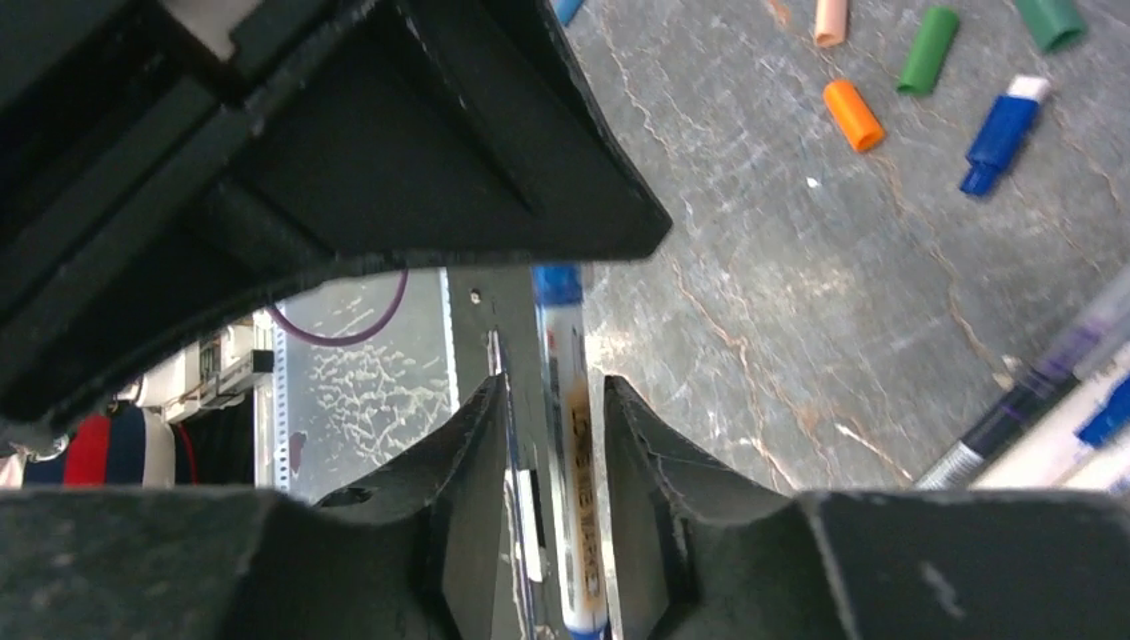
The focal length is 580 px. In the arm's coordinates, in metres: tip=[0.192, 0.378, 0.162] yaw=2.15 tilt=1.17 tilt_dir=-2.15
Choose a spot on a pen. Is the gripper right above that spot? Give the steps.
Pen: at (1049, 379)
Going straight down, the gripper lands at: (791, 386)
Error right in the image ≈ 0.092 m
Error up in the image ≈ 0.001 m
Image right, in the arm's axes = (cos(yaw), sin(yaw)) = (cos(2.15), sin(2.15)) = (-0.547, 0.837)
Image up, in the arm's axes = (-sin(yaw), cos(yaw)) = (-0.837, -0.547)
Move = error right · image right + error up · image up = 0.092 · (-0.547, 0.837) + 0.001 · (-0.837, -0.547) = (-0.051, 0.076) m
Target = tip + move = (0.192, 0.378) + (-0.051, 0.076) = (0.141, 0.454) m
Distance to move = √((-0.051)² + 0.076²) = 0.092 m
Lined up (within 0.02 m)? 0.092 ≥ 0.02, so no
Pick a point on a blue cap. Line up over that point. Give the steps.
Blue cap: at (559, 292)
Going straight down, the gripper lands at: (791, 386)
Error right in the image ≈ 0.014 m, ignoring height (the point only appears left of the landing spot because of the viewpoint)
Error up in the image ≈ 0.021 m
Image right, in the arm's axes = (cos(yaw), sin(yaw)) = (cos(2.15), sin(2.15)) = (-0.547, 0.837)
Image up, in the arm's axes = (-sin(yaw), cos(yaw)) = (-0.837, -0.547)
Move = error right · image right + error up · image up = 0.014 · (-0.547, 0.837) + 0.021 · (-0.837, -0.547) = (-0.025, 0.000) m
Target = tip + move = (0.192, 0.378) + (-0.025, 0.000) = (0.167, 0.378) m
Distance to move = √((-0.025)² + 0.000²) = 0.025 m
Lined up to begin with (within 0.02 m)? 0.025 ≥ 0.02, so no
